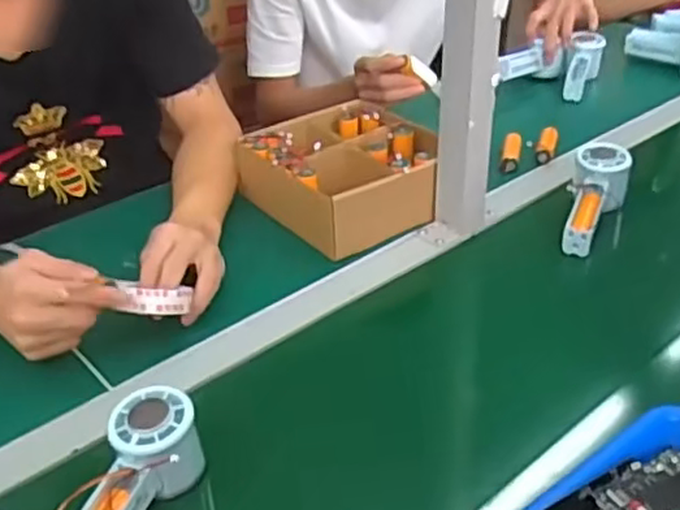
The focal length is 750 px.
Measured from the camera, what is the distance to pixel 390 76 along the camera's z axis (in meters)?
1.037

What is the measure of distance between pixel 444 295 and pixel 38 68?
21.49 inches

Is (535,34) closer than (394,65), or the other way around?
(394,65)

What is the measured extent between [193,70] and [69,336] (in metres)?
0.456

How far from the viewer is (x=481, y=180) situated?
0.773m

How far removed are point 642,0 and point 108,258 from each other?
121.3 centimetres

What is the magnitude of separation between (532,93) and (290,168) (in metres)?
0.611

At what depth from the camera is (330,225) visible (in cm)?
74.4

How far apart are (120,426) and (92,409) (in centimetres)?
11.3

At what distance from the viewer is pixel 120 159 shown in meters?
1.006

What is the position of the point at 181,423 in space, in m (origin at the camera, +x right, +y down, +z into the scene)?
(-0.108, 0.114, 0.510)

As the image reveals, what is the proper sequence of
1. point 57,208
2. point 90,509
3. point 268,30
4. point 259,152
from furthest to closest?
1. point 268,30
2. point 57,208
3. point 259,152
4. point 90,509

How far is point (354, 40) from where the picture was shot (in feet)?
4.376

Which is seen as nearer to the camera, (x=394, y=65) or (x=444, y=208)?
(x=444, y=208)

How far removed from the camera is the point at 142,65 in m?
0.926

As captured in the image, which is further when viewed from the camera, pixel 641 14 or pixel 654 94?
pixel 641 14

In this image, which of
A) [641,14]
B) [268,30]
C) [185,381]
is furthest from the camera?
[641,14]

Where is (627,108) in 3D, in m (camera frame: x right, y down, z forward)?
(0.507, -0.258, 1.315)

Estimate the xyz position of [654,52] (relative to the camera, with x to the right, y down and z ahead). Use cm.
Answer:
(52.9, -34.0, 125.3)

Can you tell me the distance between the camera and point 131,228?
2.803 feet

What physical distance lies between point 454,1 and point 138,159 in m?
0.515

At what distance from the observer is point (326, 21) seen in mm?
1288

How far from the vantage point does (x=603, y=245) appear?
33.67 inches
